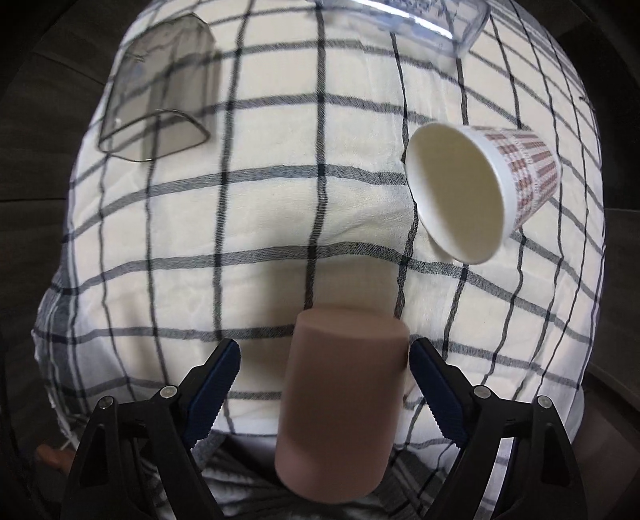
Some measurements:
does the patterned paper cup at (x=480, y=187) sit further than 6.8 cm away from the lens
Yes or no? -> yes
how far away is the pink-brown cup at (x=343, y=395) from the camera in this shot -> Around 10.0 cm.
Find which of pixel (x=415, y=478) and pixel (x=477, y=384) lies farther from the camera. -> Pixel (x=415, y=478) is more distant.
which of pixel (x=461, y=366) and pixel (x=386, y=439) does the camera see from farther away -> Looks like pixel (x=461, y=366).
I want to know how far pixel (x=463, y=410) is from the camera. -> 6.2 cm, roughly.
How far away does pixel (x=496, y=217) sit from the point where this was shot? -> 8.3 cm from the camera.
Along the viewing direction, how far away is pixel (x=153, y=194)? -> Pixel (x=153, y=194) sits about 13.8 cm away.
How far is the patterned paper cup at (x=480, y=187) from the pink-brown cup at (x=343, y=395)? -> Roughly 10.8 cm in a straight line.
